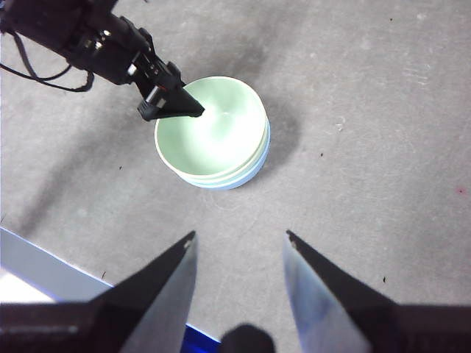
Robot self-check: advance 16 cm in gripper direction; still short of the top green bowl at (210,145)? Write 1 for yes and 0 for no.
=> 1
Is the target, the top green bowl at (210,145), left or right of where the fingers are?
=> Left for the top green bowl at (210,145).
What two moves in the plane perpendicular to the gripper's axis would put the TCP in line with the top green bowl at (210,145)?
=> Shift 4.2 cm left and 5.4 cm down.
